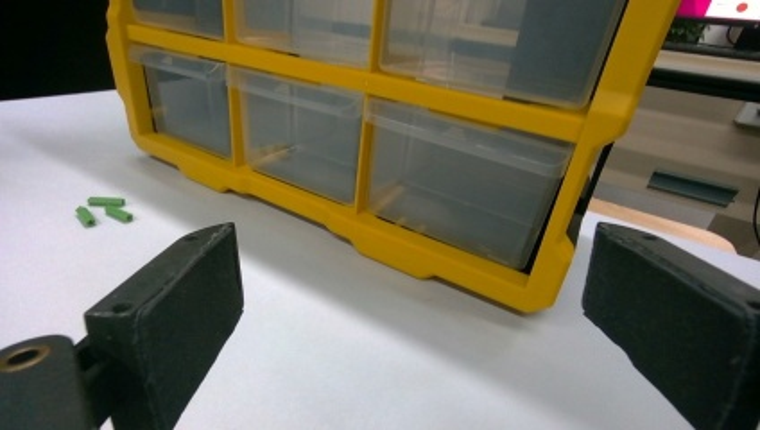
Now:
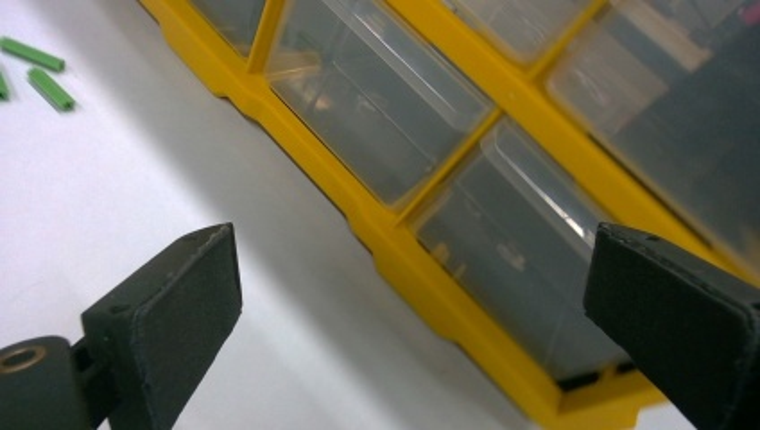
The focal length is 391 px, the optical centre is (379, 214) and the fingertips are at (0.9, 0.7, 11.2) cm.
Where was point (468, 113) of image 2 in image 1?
[349, 104]
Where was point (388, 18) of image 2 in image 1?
[293, 84]
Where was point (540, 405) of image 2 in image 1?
[512, 287]
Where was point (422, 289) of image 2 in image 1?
[394, 247]
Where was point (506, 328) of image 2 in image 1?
[468, 249]
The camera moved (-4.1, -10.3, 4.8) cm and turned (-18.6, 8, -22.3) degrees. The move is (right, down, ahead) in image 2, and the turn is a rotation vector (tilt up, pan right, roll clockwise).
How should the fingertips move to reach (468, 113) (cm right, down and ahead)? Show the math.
In image 1: (349, 104)
Lens distortion: small
Corrected for the turn = (349, 104) rotated by (18.6, -8, 22.3) degrees = (365, -68)
Shift in y = -68 - 113 = -181 px
Pixels from centre = -68 - 214 = -282 px
Depth = (focal length * move down - pixels from centre * move ahead) / shift = (391 * (-10.3) - (-282) * 4.8) / (-181) = (-4027.3 - (-1353.6)) / (-181) = -2673.7 / (-181) = 14.8 cm
Right of the camera = (x - centre x) * depth / focal length = (468 - 379) * 14.8 / 391 = 3.4 cm
Down from the camera = (y - centre y) * depth / focal length = (113 - 214) * 14.8 / 391 = -3.8 cm
Offset = (right, down, depth) - fingertips = (3.4, -3.8, 14.8) - (0.9, 0.7, 11.2) = (2.5, -4.5, 3.6) cm
Between the fingers? no
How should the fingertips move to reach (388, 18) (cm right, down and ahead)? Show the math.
In image 1: (293, 84)
Lens distortion: small
Corrected for the turn = (293, 84) rotated by (18.6, -8, 22.3) degrees = (310, -129)
Shift in y = -129 - 18 = -147 px
Pixels from centre = -129 - 214 = -343 px
Depth = (focal length * move down - pixels from centre * move ahead) / shift = (391 * (-10.3) - (-343) * 4.8) / (-147) = (-4027.3 - (-1646.4)) / (-147) = -2380.9 / (-147) = 16.2 cm
Right of the camera = (x - centre x) * depth / focal length = (388 - 379) * 16.2 / 391 = 0.4 cm
Down from the camera = (y - centre y) * depth / focal length = (18 - 214) * 16.2 / 391 = -8.1 cm
Offset = (right, down, depth) - fingertips = (0.4, -8.1, 16.2) - (0.9, 0.7, 11.2) = (-0.5, -8.8, 5.0) cm
Between the fingers? no
